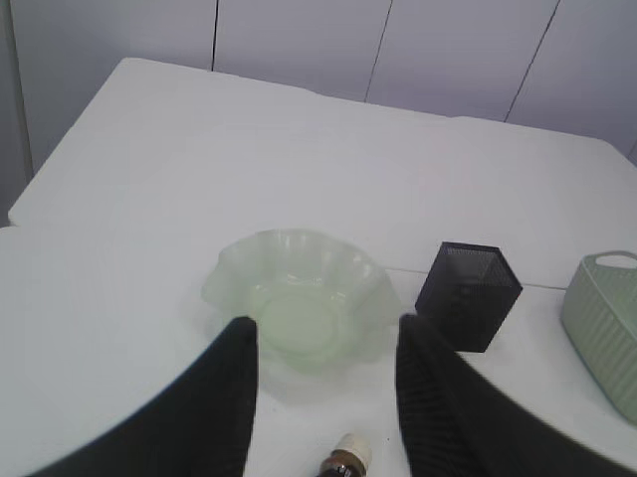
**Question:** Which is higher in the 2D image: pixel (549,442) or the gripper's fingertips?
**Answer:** The gripper's fingertips are higher in the 2D image.

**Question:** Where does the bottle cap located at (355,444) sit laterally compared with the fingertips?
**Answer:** Roughly 2.8 cm to the right for the bottle cap located at (355,444).

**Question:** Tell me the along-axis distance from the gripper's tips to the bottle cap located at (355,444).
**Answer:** The bottle cap located at (355,444) is 22.6 cm ahead.

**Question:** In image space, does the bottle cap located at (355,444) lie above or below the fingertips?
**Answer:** The bottle cap located at (355,444) appears below the fingertips in the photo.

